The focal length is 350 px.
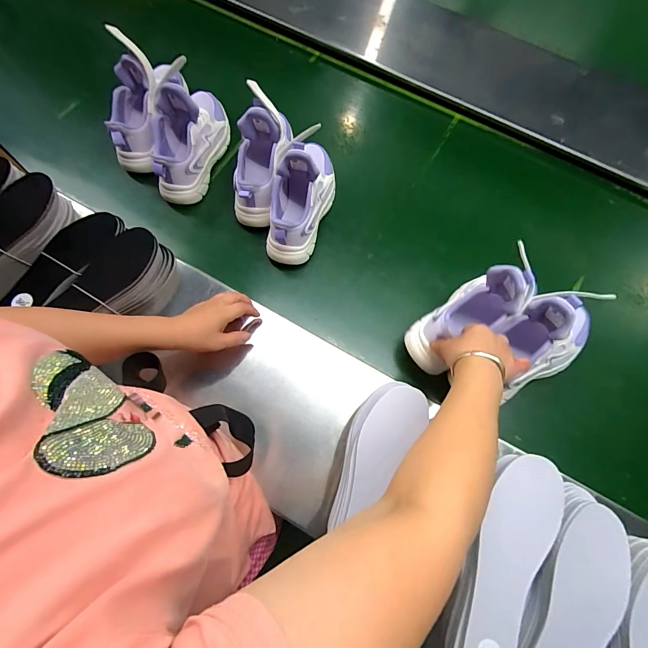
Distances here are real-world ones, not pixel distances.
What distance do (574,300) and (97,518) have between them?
511 mm

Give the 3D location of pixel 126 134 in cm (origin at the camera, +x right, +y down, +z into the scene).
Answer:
(-32.4, -31.1, 57.6)

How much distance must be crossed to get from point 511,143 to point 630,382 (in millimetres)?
490

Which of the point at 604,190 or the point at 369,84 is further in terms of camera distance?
the point at 369,84

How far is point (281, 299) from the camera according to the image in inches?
24.22

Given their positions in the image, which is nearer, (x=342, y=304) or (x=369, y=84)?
(x=342, y=304)

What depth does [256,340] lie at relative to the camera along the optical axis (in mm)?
544

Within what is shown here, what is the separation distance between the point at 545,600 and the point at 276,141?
2.365 feet

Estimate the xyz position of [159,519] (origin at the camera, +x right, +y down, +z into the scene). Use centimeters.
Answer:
(-9.0, 10.7, 19.3)

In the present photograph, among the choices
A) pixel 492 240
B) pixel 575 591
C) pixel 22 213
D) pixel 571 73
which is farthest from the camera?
pixel 571 73

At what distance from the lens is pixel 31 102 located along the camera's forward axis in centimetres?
68.9

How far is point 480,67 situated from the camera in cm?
76.6

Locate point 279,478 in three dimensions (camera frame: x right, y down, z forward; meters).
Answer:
(-0.060, 0.210, 0.477)

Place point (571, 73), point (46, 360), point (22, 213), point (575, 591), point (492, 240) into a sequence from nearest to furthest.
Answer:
point (46, 360)
point (575, 591)
point (22, 213)
point (492, 240)
point (571, 73)

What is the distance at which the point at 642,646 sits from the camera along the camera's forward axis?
393 millimetres

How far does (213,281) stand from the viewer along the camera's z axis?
0.568 m

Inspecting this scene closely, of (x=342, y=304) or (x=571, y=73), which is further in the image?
(x=571, y=73)

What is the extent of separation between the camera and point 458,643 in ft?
1.247

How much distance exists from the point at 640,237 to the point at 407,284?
18.67 inches

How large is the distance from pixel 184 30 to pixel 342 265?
2.603 feet

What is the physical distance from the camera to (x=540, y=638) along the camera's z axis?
0.390 meters

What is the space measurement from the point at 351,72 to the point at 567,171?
0.483 metres

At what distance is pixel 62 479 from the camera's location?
0.177m
